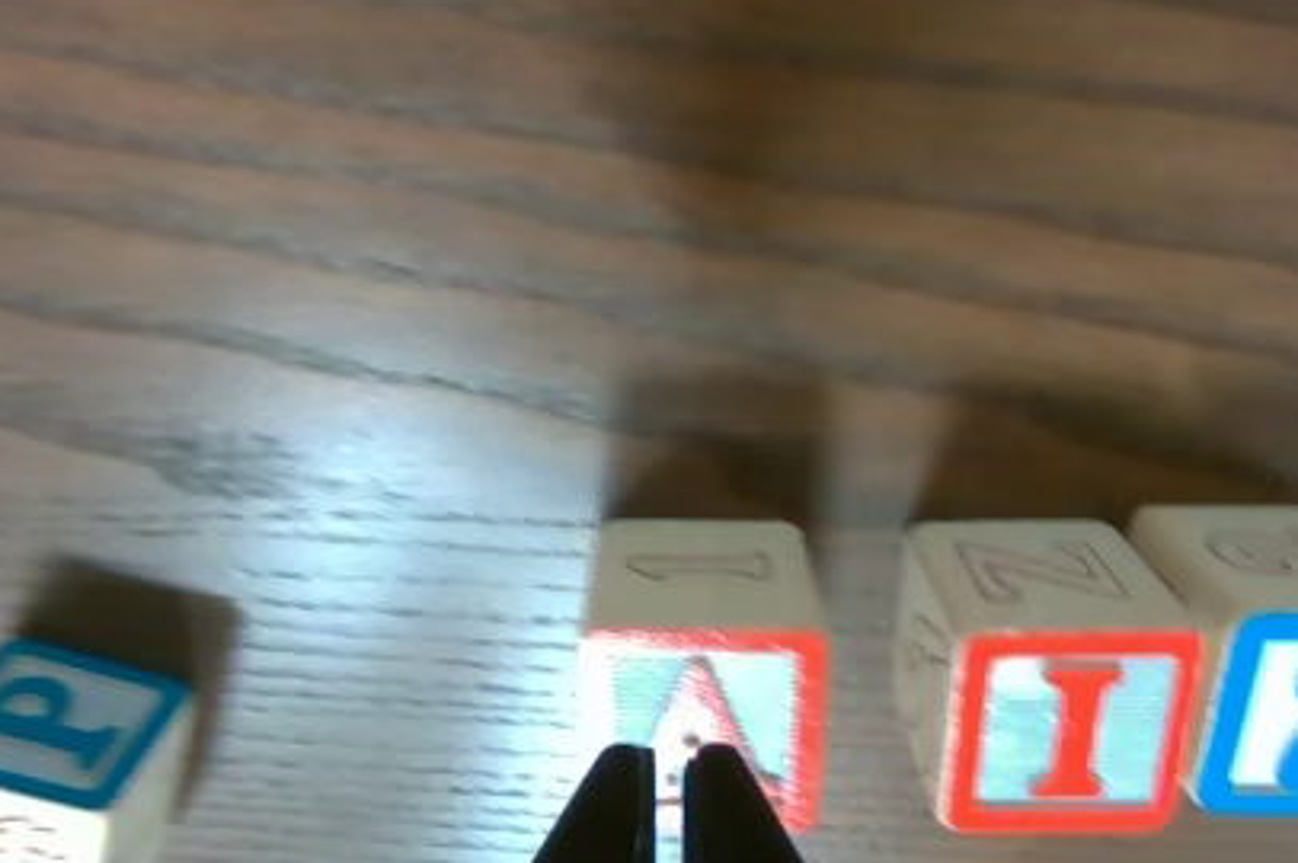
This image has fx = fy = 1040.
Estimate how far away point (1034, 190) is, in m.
0.134
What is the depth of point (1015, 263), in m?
0.137
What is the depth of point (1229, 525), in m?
0.142
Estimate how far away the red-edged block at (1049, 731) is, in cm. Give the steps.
Actual span ≈ 2.8 cm
Edge pixels: (957, 731), (1187, 731)
Apparent span = 1187 − 957 = 230 px
Distance from the camera = focal length × actual span ÷ apparent span = 1040 × 2.8 ÷ 230 = 12.7 cm
